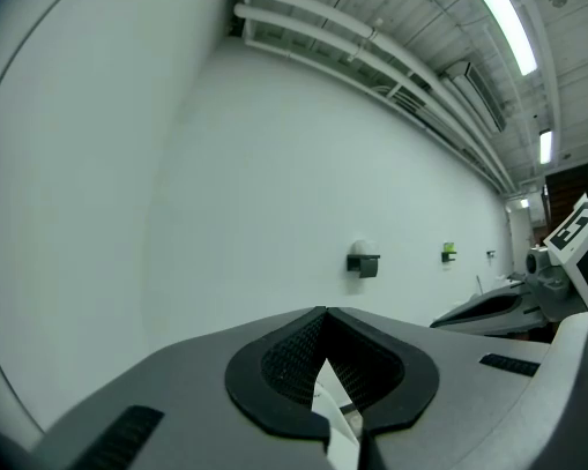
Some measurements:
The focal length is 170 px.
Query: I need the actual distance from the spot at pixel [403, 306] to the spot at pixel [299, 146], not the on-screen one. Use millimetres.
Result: 1333
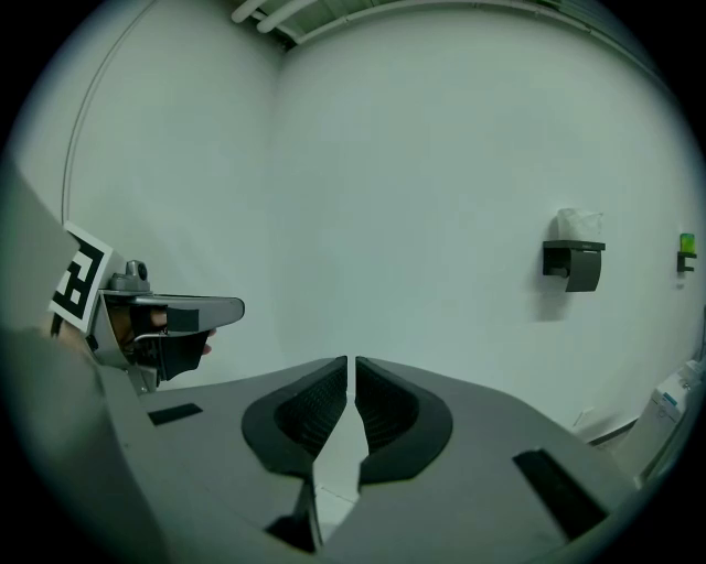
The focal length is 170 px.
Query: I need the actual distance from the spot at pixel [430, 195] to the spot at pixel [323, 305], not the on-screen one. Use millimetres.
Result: 535
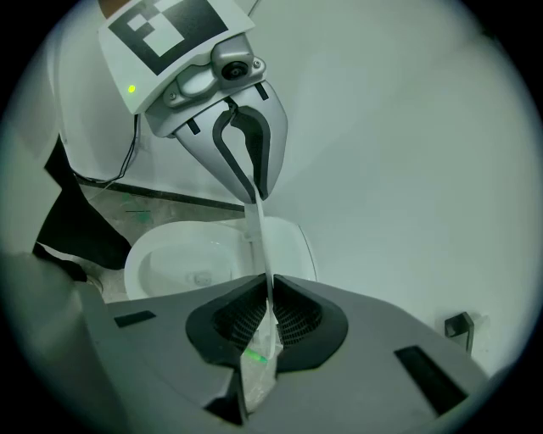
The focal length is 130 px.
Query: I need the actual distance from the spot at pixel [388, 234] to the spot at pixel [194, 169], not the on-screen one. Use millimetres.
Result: 987
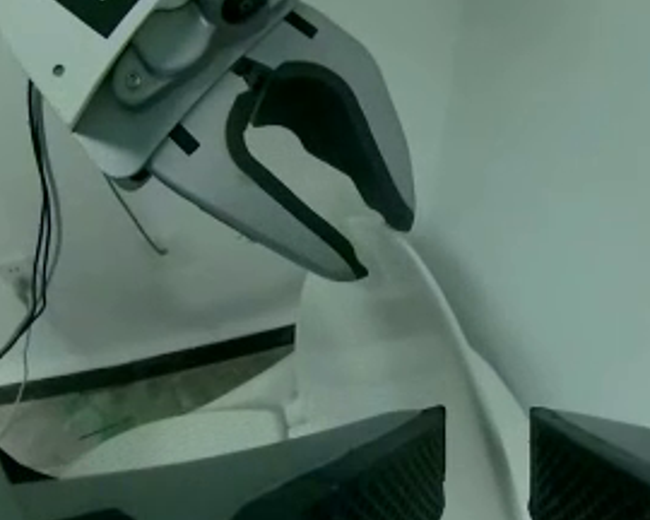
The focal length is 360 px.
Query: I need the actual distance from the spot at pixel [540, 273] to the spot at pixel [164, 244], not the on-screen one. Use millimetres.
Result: 697
